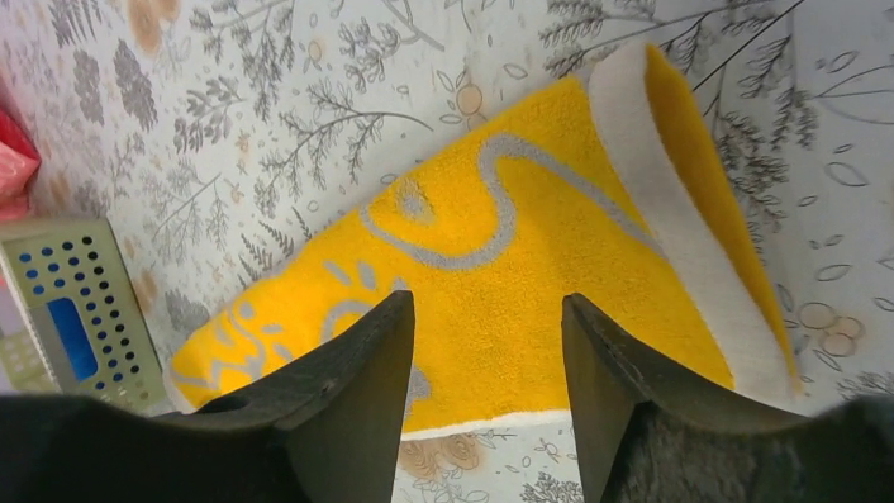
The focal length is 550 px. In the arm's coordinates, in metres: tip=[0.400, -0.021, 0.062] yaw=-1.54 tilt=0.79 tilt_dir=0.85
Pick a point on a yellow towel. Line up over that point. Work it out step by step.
Yellow towel: pixel (572, 202)
Going straight down, the gripper lands at: (572, 244)
Offset right in the picture ≈ 0.001 m
Offset up in the picture ≈ 0.016 m
Picture right, in the arm's axes = (cos(yaw), sin(yaw)) = (cos(-1.54), sin(-1.54)) = (0.031, -1.000)
Picture up, in the arm's axes = (-sin(yaw), cos(yaw)) = (1.000, 0.031)
Move = offset right * picture right + offset up * picture up = 0.001 * (0.031, -1.000) + 0.016 * (1.000, 0.031) = (0.016, -0.001) m
Goal = tip + move = (0.400, -0.021) + (0.016, -0.001) = (0.416, -0.022) m
Length of the move = sqrt(0.016^2 + (-0.001)^2) = 0.016 m
Lined up before moving (within 0.02 m)? 0.016 < 0.02, so yes
